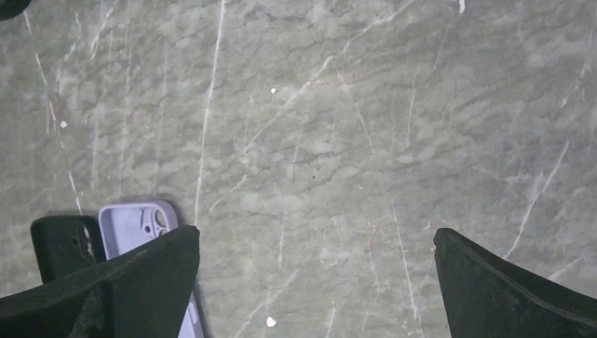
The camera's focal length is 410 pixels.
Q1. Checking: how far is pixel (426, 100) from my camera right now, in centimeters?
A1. 24.5cm

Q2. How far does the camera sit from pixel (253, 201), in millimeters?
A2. 306mm

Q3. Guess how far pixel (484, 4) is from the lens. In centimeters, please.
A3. 22.3cm

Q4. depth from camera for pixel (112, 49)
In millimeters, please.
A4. 327mm

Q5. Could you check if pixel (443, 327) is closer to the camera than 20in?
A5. Yes

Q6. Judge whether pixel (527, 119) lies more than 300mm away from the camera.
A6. No

